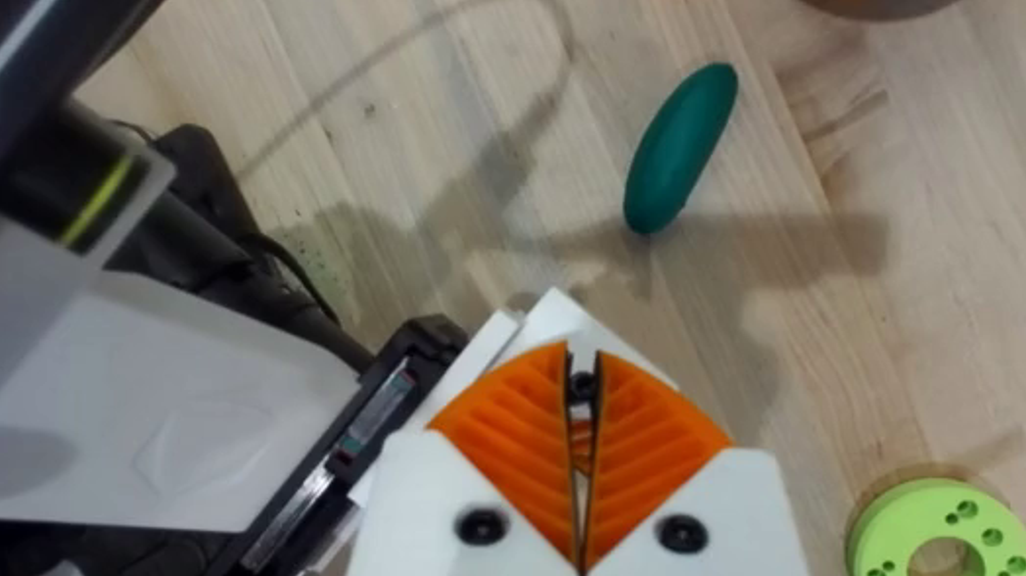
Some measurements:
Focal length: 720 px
> How wide does the dark green vegetable measure? Tell me briefly.
Approximately 3 cm.
> Which sits in front relative to the camera, the dark green vegetable or the black-edged white bracket? Answer in a sentence.
It looks like the black-edged white bracket is nearer.
> what's the real distance the black-edged white bracket @ (351,465) to the dark green vegetable @ (680,145)
Tell me briefly.
Somewhere around 21 cm.
> What's your best estimate of how long the dark green vegetable is? Tell me briefly.
Approximately 9 cm.
